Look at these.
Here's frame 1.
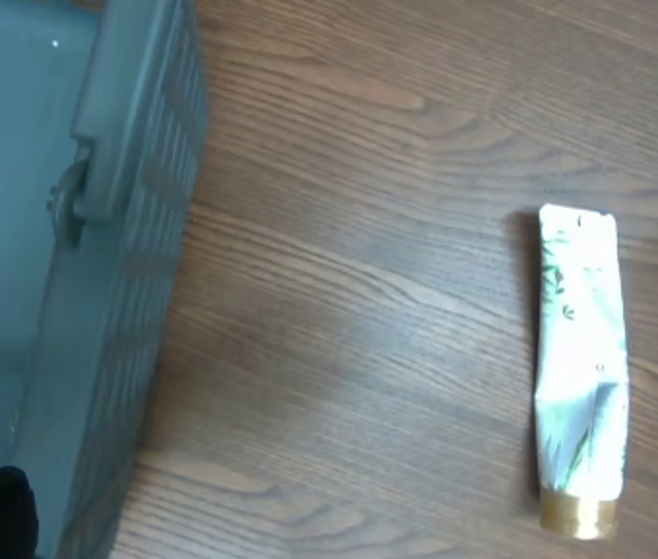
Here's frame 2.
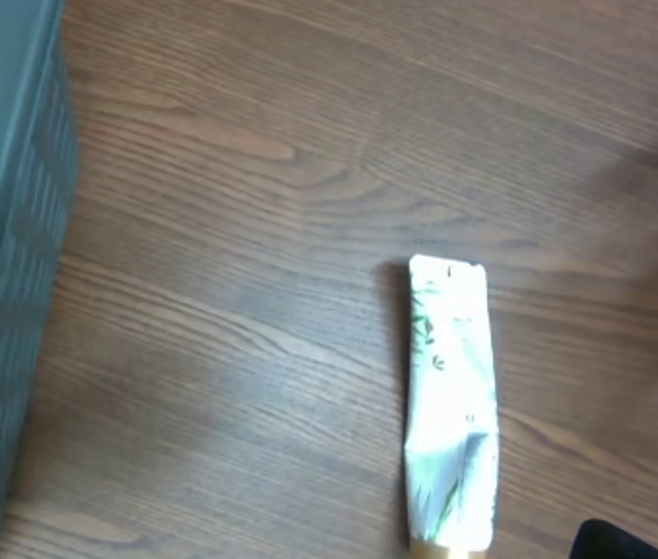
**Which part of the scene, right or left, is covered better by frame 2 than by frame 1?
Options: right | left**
right

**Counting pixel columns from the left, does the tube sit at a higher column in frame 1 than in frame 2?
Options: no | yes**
yes

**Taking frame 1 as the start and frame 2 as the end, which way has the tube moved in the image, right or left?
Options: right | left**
left

